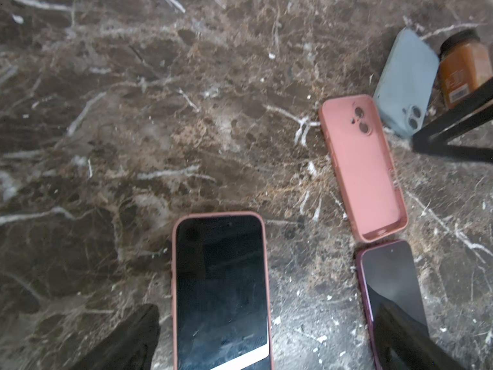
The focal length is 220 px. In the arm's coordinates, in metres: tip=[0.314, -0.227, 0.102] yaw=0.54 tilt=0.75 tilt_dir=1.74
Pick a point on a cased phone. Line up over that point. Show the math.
Cased phone: pixel (223, 294)
Going straight down, the gripper lands at: (228, 286)
Gap right in the image ≈ -0.004 m
Gap up in the image ≈ -0.006 m
Image right, in the arm's axes = (cos(yaw), sin(yaw)) = (cos(0.54), sin(0.54)) = (0.858, 0.514)
Image up, in the arm's axes = (-sin(yaw), cos(yaw)) = (-0.514, 0.858)
Move = gap right * image right + gap up * image up = -0.004 * (0.858, 0.514) + (-0.006) * (-0.514, 0.858) = (0.000, -0.007) m
Goal = tip + move = (0.314, -0.227) + (0.000, -0.007) = (0.314, -0.234) m
Distance to move = sqrt(0.000^2 + (-0.007)^2) = 0.007 m
Lined up to begin with (within 0.02 m)? 0.007 < 0.02, so yes
